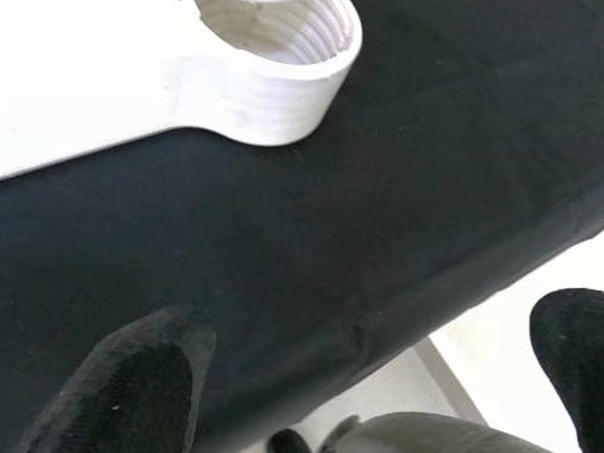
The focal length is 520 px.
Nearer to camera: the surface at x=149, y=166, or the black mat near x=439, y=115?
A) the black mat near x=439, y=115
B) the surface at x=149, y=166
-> B
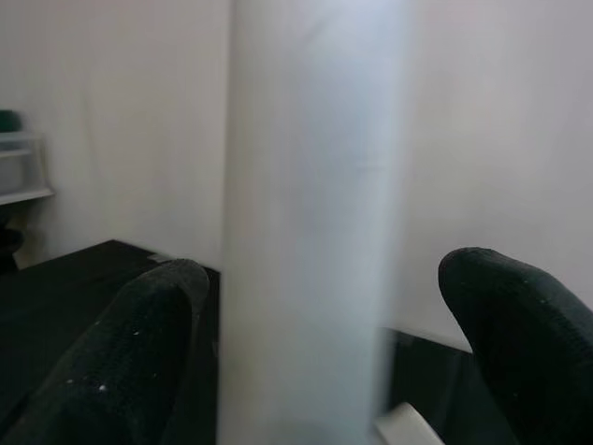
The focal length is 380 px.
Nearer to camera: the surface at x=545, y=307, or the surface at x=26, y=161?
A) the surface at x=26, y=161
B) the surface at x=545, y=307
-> B
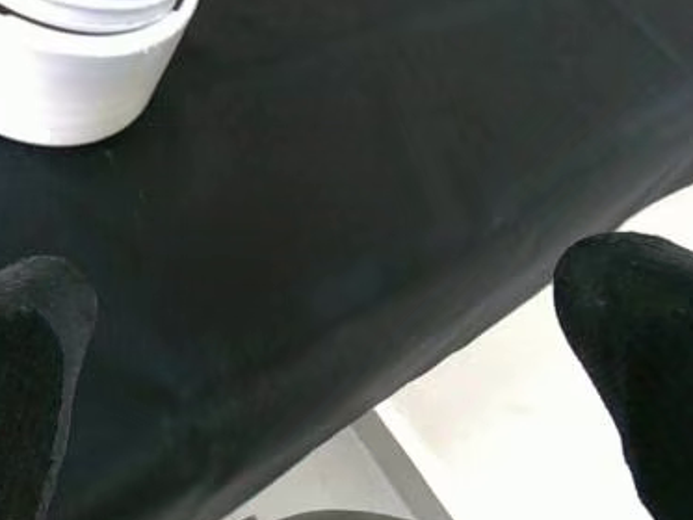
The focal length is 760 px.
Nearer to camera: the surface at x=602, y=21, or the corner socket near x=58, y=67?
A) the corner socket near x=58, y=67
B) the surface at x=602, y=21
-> A
